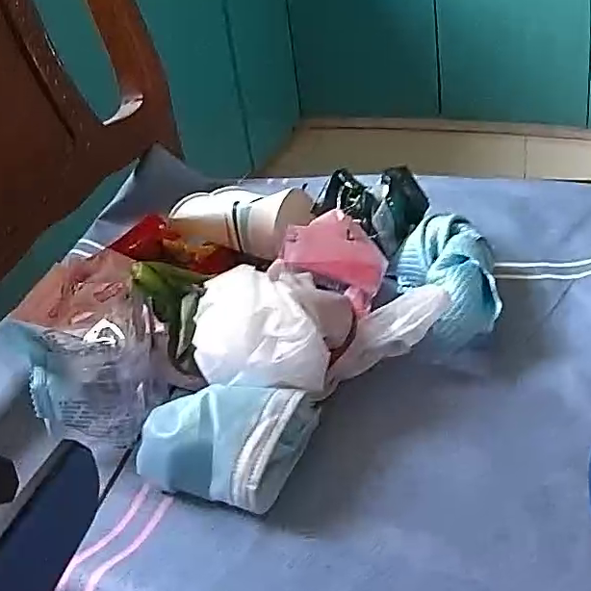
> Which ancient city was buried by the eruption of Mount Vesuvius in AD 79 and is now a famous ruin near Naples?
Pompeii
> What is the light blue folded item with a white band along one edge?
It looks like a folded disposable face mask.
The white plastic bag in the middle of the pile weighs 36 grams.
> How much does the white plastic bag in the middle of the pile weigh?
It weighs 36 grams.
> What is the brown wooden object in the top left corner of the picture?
Part of a wooden chair
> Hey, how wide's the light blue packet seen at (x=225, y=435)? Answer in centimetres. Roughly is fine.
7 cm.
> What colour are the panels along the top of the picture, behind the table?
Teal green
